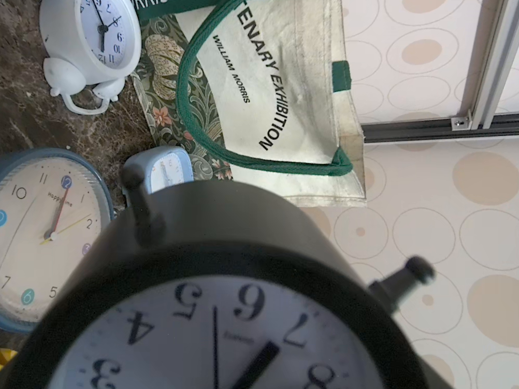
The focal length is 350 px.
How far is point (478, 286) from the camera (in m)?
0.607
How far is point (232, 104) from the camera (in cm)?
37.2
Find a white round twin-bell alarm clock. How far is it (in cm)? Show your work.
Position in the image: (90, 26)
Edges: (43, 41), (140, 32)
Apparent size = sqrt((140 - 43)^2 + (41 - 32)^2) = 97 px
Physical size: about 9.2 cm
Distance from the camera = focal length * physical size / apparent size = 350 * 9.2 / 97 = 33.2 cm
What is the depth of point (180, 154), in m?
0.416
